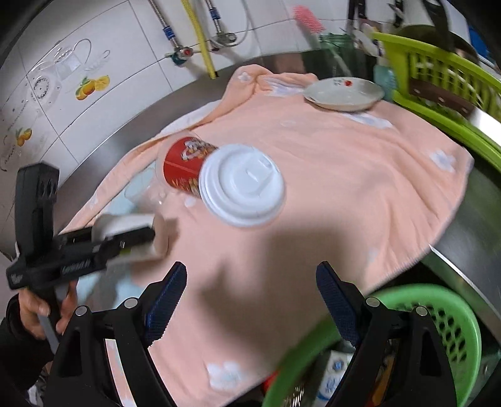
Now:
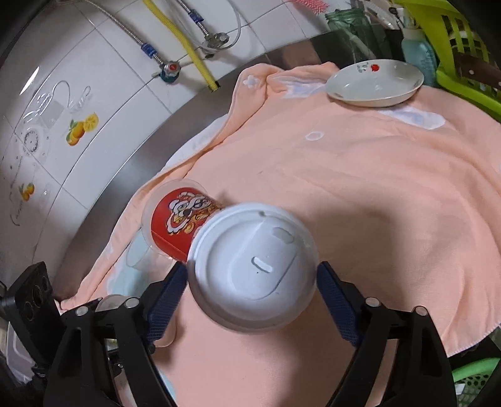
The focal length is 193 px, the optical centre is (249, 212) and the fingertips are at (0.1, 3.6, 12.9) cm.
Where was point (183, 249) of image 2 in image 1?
[196, 169]
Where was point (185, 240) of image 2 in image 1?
[198, 162]
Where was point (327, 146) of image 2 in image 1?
[297, 129]
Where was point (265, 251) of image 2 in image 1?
[254, 168]
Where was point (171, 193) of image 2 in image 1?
[184, 138]
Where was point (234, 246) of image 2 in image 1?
[235, 162]
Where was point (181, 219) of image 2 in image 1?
[195, 151]
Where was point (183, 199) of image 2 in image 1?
[195, 141]
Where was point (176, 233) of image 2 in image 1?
[190, 159]
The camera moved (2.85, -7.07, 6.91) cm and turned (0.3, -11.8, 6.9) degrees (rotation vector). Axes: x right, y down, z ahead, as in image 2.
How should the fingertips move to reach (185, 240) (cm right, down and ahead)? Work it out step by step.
In image 1: (198, 162)
Lens distortion: small
With the camera's turn undone = (198, 162) rotated by (-0.3, 11.8, -6.9) degrees = (234, 169)
Shift in y = 169 - 240 = -71 px
Pixels from centre = 169 - 212 = -43 px
Depth = (focal length * move down - pixels from centre * move ahead) / shift = (193 * (-7.07) - (-43) * 6.91) / (-71) = (-1364.51 - (-297.13)) / (-71) = -1067.38 / (-71) = 15.0 cm
Right of the camera ~ -5.2 cm
Down from the camera ~ 2.2 cm
From the fingertips = (right, down, depth) - fingertips = (-5.2, 2.2, 15.0) - (0.1, 3.6, 12.9) = (-5.3, -1.4, 2.1) cm
Between the fingers? no
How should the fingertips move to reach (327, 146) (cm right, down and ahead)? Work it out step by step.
In image 1: (297, 129)
Lens distortion: too large to triangulate
Depth by eye ~ 21.0 cm
Right of the camera ~ 9.5 cm
Down from the camera ~ -8.0 cm
From the fingertips = (right, down, depth) - fingertips = (9.5, -8.0, 21.0) - (0.1, 3.6, 12.9) = (9.4, -11.6, 8.1) cm
Between the fingers? no
